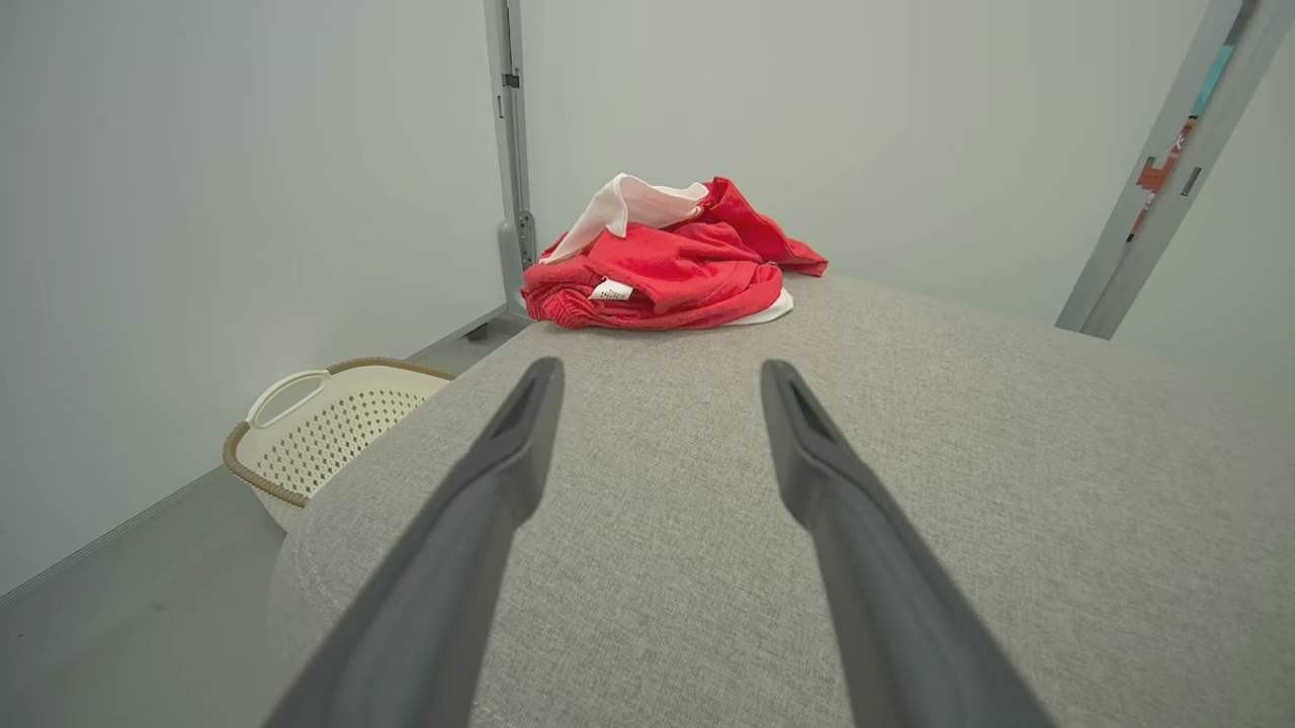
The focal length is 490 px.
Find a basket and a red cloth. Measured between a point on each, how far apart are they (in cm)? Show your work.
Basket: pixel (289, 451), depth ≈ 65.0 cm
Red cloth: pixel (699, 269), depth ≈ 40.9 cm
Offset across the image ≈ 56.3 cm
Depth offset = 65.0 - 40.9 = 24.1 cm
Straight-line distance = √(offset across the image² + depth offset²) = √(56.3² + 24.1²) = 61.2 cm
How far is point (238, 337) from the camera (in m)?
0.59
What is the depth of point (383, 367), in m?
0.72
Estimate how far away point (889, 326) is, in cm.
41.7
